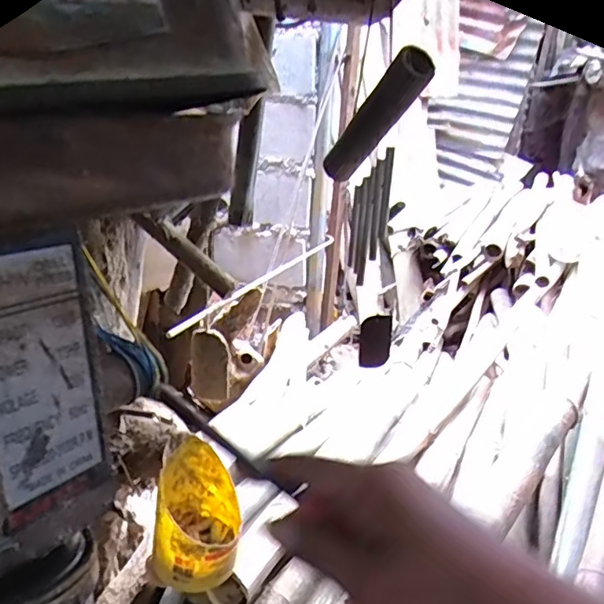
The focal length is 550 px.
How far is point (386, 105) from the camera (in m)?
0.556
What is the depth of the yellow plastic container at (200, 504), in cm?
59.8
